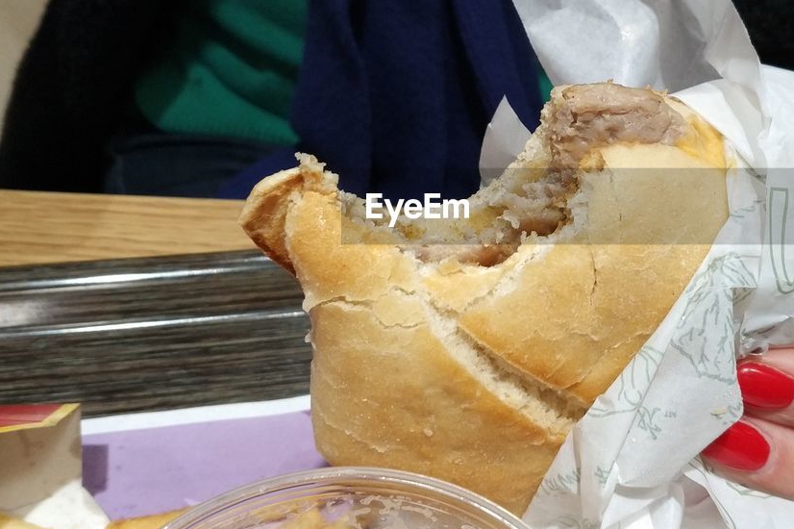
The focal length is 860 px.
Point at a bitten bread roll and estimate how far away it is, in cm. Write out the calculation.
Pixel: (499, 289)
Edges: (314, 404), (724, 153)
Size in pixels = sqrt((724 - 314)^2 + (404 - 153)^2) = 481 px
Real size ≈ 9.7 cm
Depth = focal length * real size / size in pixels = 860 * 9.7 / 481 = 17.3 cm
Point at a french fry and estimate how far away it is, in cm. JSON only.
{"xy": [136, 528], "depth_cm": 20.3}
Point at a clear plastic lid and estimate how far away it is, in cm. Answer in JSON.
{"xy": [348, 516], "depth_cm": 19.3}
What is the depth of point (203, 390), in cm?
25.5
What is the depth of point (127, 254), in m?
0.271
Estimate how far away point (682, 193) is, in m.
0.176
